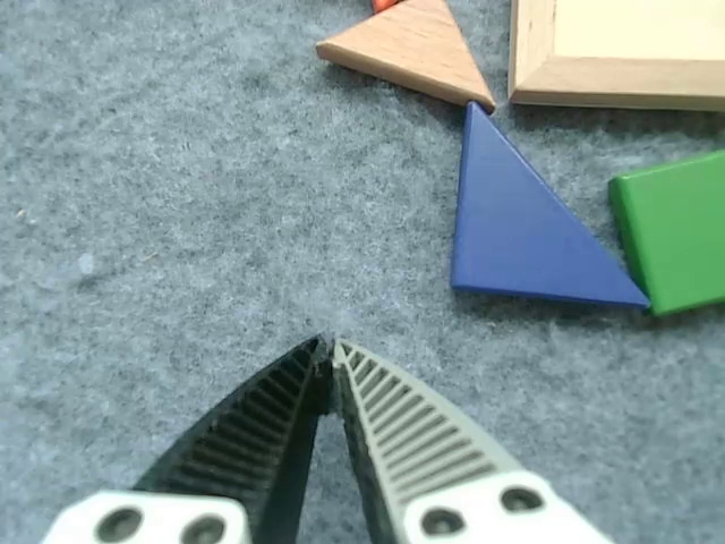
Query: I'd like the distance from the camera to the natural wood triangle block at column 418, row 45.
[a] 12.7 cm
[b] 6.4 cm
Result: [a]
